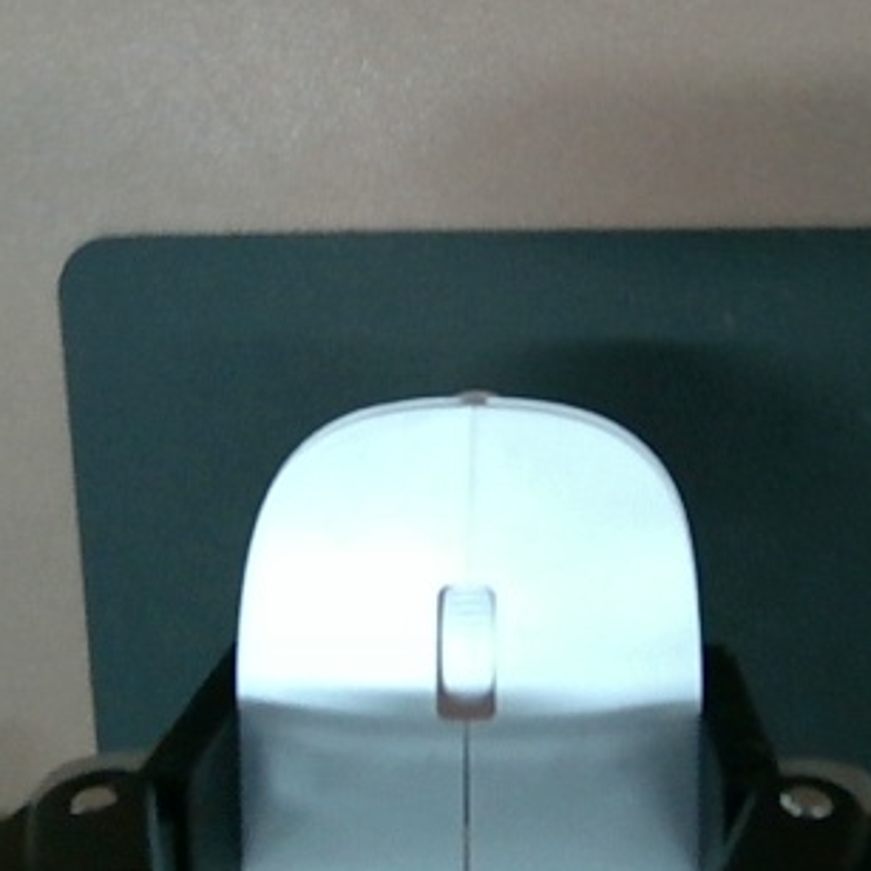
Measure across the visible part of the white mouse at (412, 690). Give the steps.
Real size ≈ 5.6 cm
Edge pixels: (236, 690), (699, 690)
Apparent size = 699 − 236 = 463 px
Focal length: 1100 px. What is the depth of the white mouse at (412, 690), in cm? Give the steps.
Depth = focal length × real size ÷ apparent size = 1100 × 5.6 ÷ 463 = 13.3 cm
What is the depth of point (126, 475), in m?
0.21
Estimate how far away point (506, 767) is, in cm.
13.1
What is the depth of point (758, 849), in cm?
10.6
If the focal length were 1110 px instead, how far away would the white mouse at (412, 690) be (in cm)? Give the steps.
Depth = focal length × real size ÷ apparent size = 1110 × 5.6 ÷ 463 = 13.4 cm
